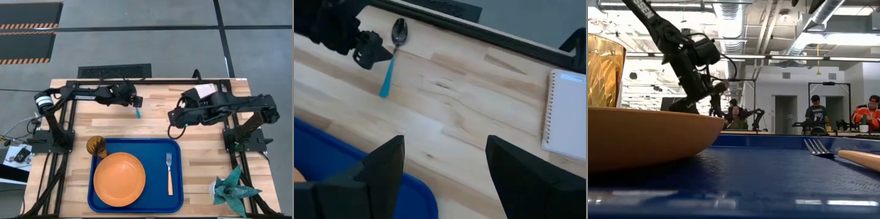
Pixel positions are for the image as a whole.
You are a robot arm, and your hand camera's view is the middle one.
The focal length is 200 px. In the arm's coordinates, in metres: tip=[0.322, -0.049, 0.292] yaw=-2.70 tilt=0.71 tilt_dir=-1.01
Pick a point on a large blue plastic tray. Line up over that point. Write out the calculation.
Large blue plastic tray: at (346, 159)
Where the gripper would land: (447, 170)
Error right in the image ≈ -0.212 m
Error up in the image ≈ 0.020 m
Image right, in the arm's axes = (cos(yaw), sin(yaw)) = (cos(-2.70), sin(-2.70)) = (-0.904, -0.427)
Image up, in the arm's axes = (-sin(yaw), cos(yaw)) = (0.427, -0.904)
Move = error right × image right + error up × image up = -0.212 × (-0.904, -0.427) + 0.020 × (0.427, -0.904) = (0.200, 0.072) m
Goal = tip + move = (0.322, -0.049) + (0.200, 0.072) = (0.522, 0.023) m
Distance to move = √(0.200² + 0.072²) = 0.213 m
Already lined up (within 0.02 m)? 0.213 ≥ 0.02, so no
